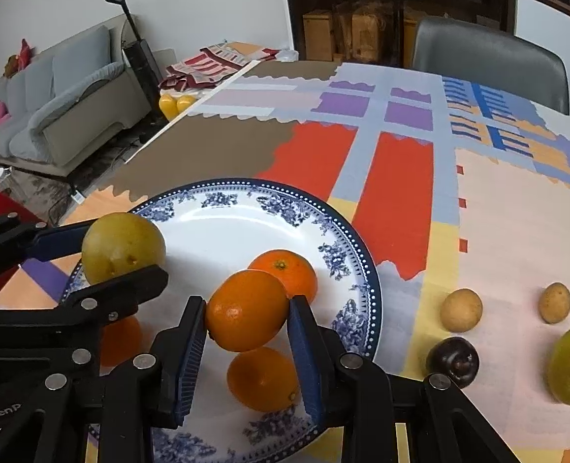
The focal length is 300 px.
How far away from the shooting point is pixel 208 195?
243mm

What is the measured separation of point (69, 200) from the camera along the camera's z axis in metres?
1.50

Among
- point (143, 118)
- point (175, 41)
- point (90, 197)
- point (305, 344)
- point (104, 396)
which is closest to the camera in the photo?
point (104, 396)

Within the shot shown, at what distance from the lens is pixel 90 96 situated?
1358mm

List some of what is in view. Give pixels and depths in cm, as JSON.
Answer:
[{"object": "dark plum", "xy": [452, 360], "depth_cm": 12.5}, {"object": "pear", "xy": [121, 248], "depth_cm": 13.5}, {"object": "orange", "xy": [245, 309], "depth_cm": 10.6}]

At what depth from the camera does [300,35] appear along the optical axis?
1043mm

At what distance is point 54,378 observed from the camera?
55mm

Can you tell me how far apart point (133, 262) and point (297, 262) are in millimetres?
86

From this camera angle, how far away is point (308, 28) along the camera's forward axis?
1.04 m

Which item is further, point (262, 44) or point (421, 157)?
point (262, 44)

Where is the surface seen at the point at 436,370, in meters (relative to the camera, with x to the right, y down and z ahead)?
(0.079, 0.070, 0.129)

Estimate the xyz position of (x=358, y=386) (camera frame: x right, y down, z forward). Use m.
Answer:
(0.019, 0.038, 0.067)

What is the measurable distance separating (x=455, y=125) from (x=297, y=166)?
0.22 metres

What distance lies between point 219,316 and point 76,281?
15.6 centimetres

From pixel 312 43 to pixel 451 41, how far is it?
80.4 centimetres

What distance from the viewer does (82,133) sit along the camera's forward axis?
1.42 m

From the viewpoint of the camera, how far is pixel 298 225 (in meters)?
0.22

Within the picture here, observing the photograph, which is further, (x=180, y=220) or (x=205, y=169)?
(x=205, y=169)
